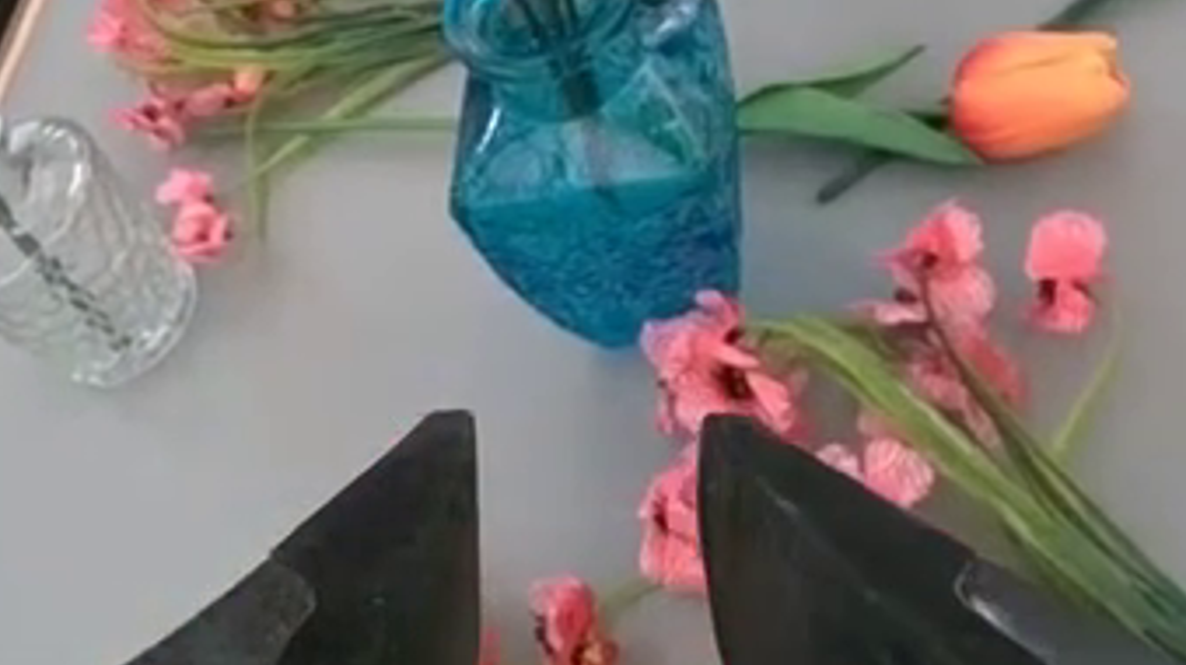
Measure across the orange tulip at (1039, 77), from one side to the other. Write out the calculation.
Physical size ~ 3.3 cm
Edges: (1039, 33), (1039, 152)
Size in the image = 152 - 33 = 119 px
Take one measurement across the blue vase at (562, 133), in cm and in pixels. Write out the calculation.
Physical size ~ 6.6 cm
Edges: (460, 138), (733, 127)
Size in the image = sqrt((733 - 460)**2 + (138 - 127)**2) = 273 px
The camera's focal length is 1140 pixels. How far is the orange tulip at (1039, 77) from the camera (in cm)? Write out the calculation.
Depth = focal length * physical size / size in the image = 1140 * 3.3 / 119 = 31.6 cm
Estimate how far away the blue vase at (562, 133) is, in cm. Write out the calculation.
Depth = focal length * physical size / size in the image = 1140 * 6.6 / 273 = 27.6 cm
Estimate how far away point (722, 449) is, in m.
0.098
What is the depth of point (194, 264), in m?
0.427
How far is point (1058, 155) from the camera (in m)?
0.331
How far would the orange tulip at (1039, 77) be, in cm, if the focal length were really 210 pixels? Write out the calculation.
Depth = focal length * physical size / size in the image = 210 * 3.3 / 119 = 5.8 cm
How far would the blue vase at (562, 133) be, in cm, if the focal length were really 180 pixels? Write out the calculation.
Depth = focal length * physical size / size in the image = 180 * 6.6 / 273 = 4.4 cm
